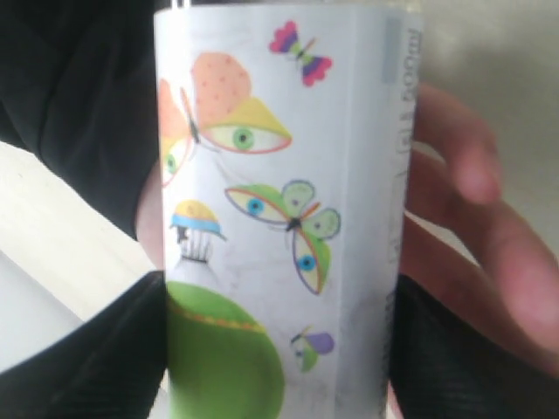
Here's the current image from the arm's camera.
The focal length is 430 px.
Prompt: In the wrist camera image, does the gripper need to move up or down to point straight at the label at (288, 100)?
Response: up

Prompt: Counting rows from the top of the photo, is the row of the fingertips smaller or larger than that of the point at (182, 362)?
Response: smaller

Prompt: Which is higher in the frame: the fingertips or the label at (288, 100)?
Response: the label at (288, 100)

